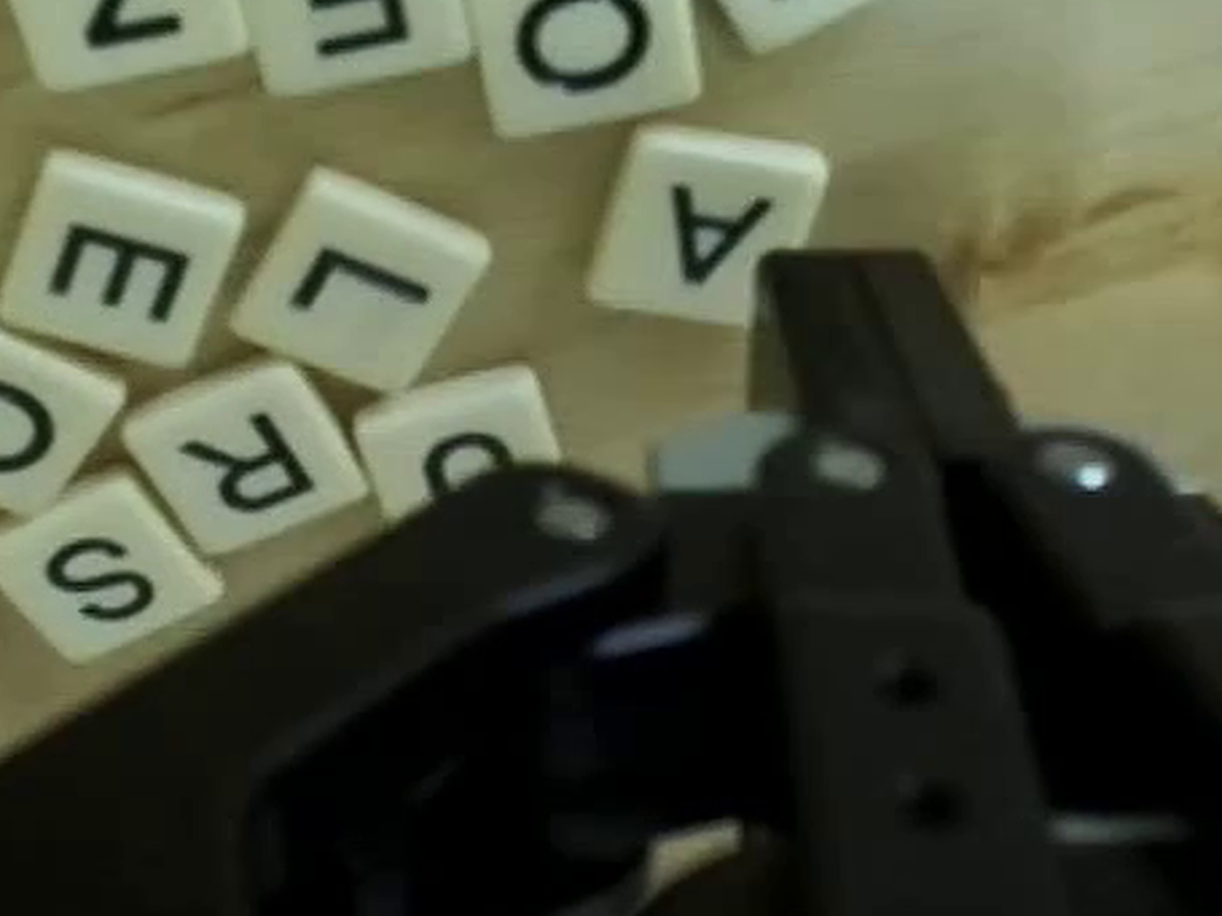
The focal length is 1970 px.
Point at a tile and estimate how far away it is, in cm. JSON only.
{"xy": [705, 226], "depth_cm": 18.5}
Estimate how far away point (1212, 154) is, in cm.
18.8
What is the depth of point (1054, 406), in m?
0.203
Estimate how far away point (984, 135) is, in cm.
18.5
